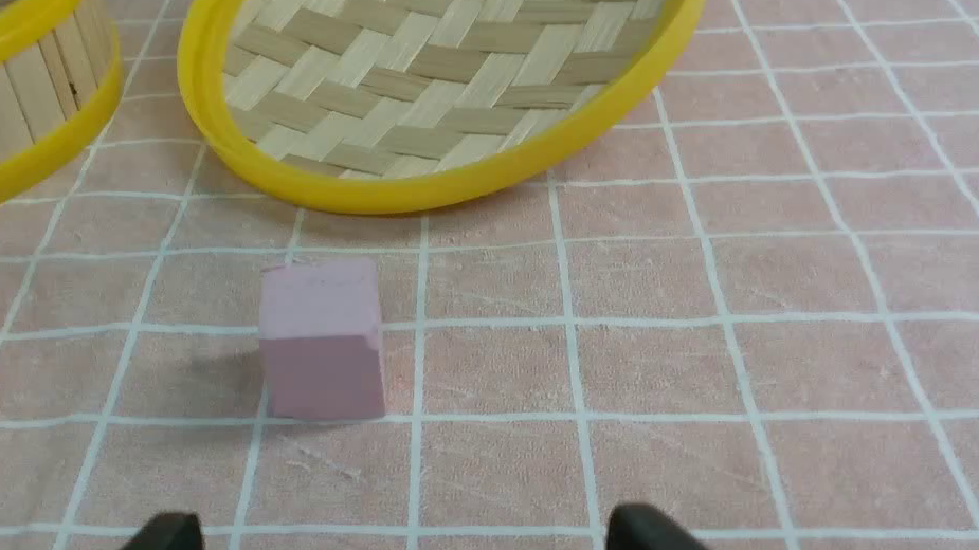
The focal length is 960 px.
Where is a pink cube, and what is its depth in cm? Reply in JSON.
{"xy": [318, 299], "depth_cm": 27.4}
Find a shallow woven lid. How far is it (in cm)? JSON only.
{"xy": [425, 42], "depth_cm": 41.5}
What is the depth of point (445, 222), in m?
0.353
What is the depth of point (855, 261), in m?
0.317
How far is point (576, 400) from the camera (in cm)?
28.4
